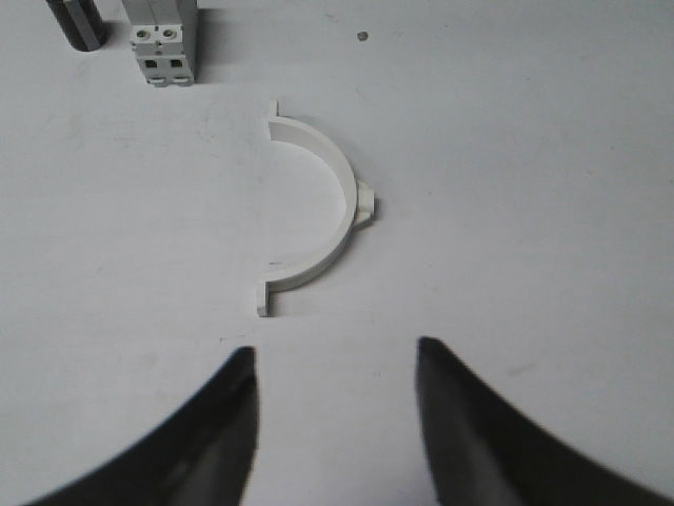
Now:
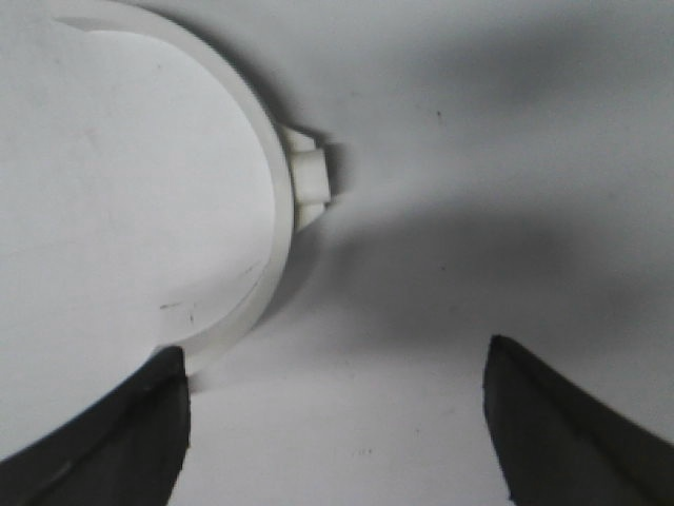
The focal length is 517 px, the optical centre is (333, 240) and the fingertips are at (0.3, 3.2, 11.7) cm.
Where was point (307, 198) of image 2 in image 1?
[362, 207]
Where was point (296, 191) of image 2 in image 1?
[358, 203]
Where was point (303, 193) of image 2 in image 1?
[361, 204]
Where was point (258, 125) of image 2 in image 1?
[345, 178]
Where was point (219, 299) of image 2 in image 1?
[303, 263]
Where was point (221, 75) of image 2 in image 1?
[332, 159]
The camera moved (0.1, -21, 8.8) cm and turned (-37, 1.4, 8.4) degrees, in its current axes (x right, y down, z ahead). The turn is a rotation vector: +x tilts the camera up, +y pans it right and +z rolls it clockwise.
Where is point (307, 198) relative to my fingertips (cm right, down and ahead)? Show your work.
Same point in image 1: (362, 207)
Lens distortion: small
Corrected for the turn = (362, 207) rotated by (37, -1.4, -8.4) degrees = (319, -207)
Disparity in y = -207 − 198 = -405 px
Pixels from centre = -207 − 240 = -447 px
Depth = (focal length × move down − pixels from centre × move ahead) / disparity = (517 × (-21) − (-447) × 8.8) / (-405) = (-10857 − (-3933.6)) / (-405) = -6923.4 / (-405) = 17.1 cm
Right of the camera = (x − centre x) × depth / focal length = (307 − 333) × 17.1 / 517 = -0.9 cm
Down from the camera = (y − centre y) × depth / focal length = (198 − 240) × 17.1 / 517 = -1.4 cm
Offset = (right, down, depth) − fingertips = (-0.9, -1.4, 17.1) − (0.3, 3.2, 11.7) = (-1.2, -4.6, 5.4) cm
Would closing now pinch that exact spot? no
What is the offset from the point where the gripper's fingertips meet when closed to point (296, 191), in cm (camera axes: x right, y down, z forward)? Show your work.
Same point in image 1: (358, 203)
Lens distortion: small
Corrected for the turn = (358, 203) rotated by (37, -1.4, -8.4) degrees = (313, -213)
Disparity in y = -213 − 191 = -404 px
Pixels from centre = -213 − 240 = -453 px
Depth = (focal length × move down − pixels from centre × move ahead) / disparity = (517 × (-21) − (-453) × 8.8) / (-404) = (-10857 − (-3986.4)) / (-404) = -6870.6 / (-404) = 17.0 cm
Right of the camera = (x − centre x) × depth / focal length = (296 − 333) × 17.0 / 517 = -1.2 cm
Down from the camera = (y − centre y) × depth / focal length = (191 − 240) × 17.0 / 517 = -1.6 cm
Offset = (right, down, depth) − fingertips = (-1.2, -1.6, 17.0) − (0.3, 3.2, 11.7) = (-1.5, -4.8, 5.3) cm
Would closing now pinch that exact spot? no
